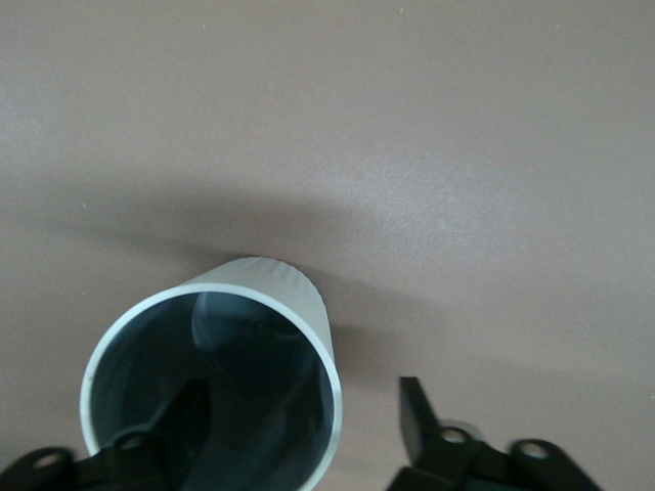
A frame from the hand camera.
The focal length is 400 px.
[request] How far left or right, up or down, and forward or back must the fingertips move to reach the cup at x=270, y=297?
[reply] left 9 millimetres, up 46 millimetres and back 25 millimetres
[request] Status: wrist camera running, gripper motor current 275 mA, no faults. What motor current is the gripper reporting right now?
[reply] 275 mA
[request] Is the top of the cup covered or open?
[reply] The top of the cup is open.
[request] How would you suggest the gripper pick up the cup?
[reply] Gently pinch it by the rim
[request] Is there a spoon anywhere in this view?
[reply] No, there isn't
